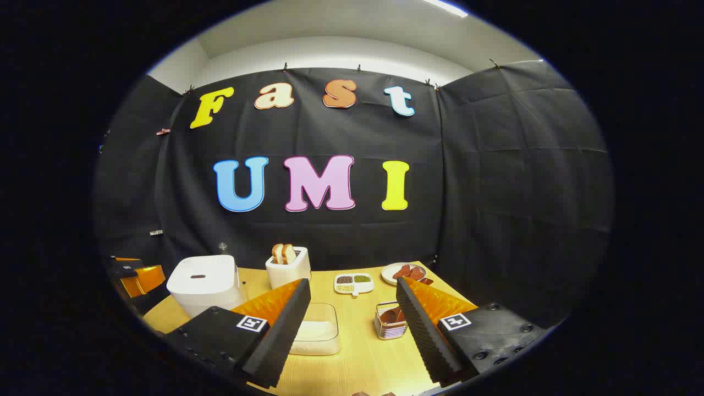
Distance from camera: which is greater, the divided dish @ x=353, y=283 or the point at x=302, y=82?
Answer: The point at x=302, y=82
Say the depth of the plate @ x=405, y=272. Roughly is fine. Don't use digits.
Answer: Six hundred ninety-five millimetres
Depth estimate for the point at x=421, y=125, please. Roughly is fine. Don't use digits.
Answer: One thousand fifteen millimetres
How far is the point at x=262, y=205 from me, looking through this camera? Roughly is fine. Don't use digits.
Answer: Seven hundred ninety-seven millimetres
